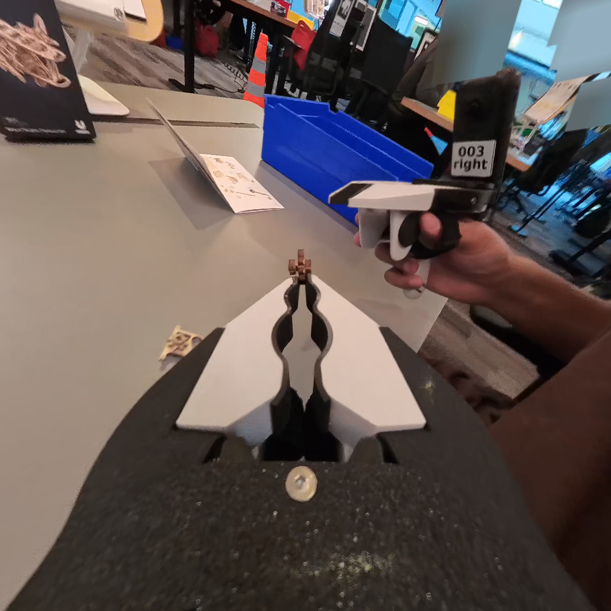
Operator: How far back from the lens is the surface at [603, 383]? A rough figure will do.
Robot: It's about 8in away.
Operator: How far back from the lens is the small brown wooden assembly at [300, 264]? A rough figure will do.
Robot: It's about 6in away.
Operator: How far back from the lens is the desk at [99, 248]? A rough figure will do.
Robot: It's about 10in away.
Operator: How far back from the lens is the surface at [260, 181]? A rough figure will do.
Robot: It's about 18in away.
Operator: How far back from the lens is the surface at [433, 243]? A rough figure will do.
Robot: It's about 9in away.
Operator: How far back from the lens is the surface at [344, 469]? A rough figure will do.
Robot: It's about 2in away.
